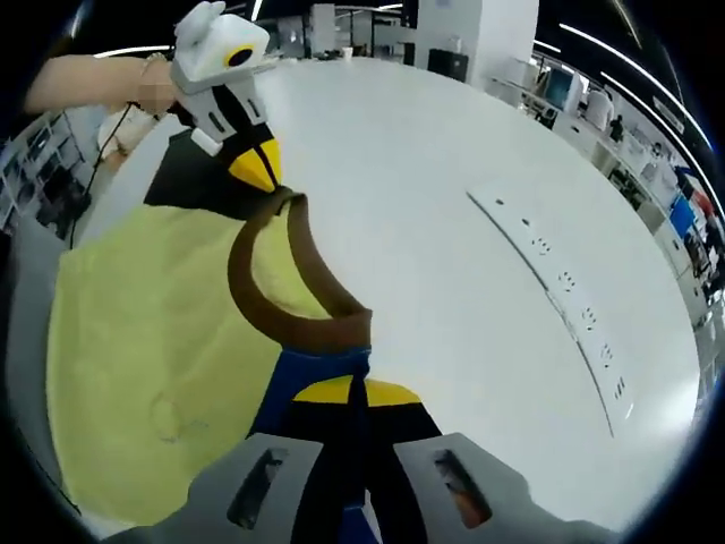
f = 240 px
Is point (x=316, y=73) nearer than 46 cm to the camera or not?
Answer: no
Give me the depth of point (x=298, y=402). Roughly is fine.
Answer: 8 cm
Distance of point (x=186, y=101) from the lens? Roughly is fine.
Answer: 12 cm
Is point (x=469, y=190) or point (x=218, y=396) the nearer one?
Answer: point (x=218, y=396)
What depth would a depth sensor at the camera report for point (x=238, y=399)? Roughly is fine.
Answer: 11 cm
